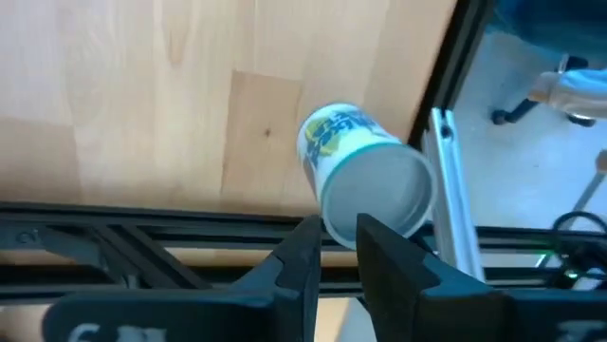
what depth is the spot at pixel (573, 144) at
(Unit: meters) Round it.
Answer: 1.47 m or so.
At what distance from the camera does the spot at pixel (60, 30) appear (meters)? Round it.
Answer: The depth is 0.17 m.
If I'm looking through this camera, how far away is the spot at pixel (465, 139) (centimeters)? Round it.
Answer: Its depth is about 131 cm.
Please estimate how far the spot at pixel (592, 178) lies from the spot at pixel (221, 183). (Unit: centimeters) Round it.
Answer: approx 211 cm
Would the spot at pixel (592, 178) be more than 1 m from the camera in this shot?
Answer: yes
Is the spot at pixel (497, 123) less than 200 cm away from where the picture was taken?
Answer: yes
